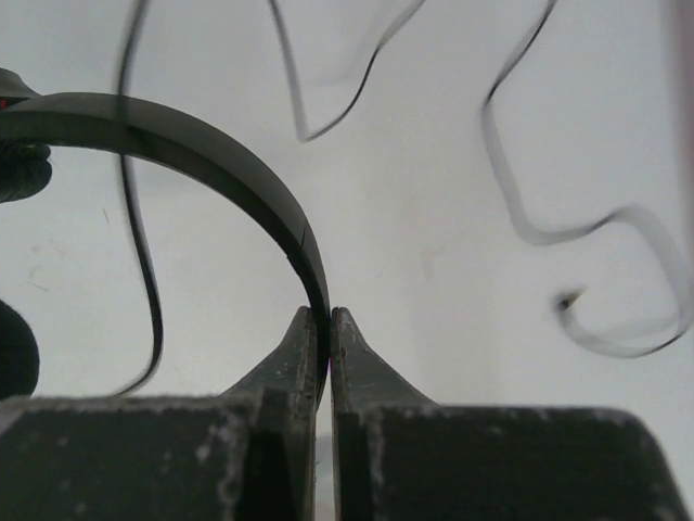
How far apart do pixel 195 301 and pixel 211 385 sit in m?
0.065

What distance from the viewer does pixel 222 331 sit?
34.3 cm

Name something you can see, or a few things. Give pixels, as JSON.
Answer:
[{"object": "band", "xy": [220, 153]}]

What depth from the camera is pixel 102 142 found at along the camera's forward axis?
0.329ft

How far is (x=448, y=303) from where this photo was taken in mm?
381

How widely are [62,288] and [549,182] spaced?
0.385m

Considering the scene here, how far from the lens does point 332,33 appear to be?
34.9 cm

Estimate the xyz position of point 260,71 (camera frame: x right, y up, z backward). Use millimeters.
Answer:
(-64, 139, -339)

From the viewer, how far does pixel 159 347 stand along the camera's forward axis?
13.14 inches

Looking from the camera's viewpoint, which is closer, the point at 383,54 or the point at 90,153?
the point at 90,153

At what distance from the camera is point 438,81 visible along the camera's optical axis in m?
0.370

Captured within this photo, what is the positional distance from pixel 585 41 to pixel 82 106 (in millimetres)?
419

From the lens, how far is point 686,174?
1.411 feet

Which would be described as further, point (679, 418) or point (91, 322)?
point (679, 418)

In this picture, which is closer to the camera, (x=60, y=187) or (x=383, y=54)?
(x=60, y=187)

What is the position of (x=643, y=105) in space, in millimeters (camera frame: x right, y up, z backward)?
(256, 134, -412)

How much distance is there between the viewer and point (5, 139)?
99 mm

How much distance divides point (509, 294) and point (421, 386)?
0.105 m
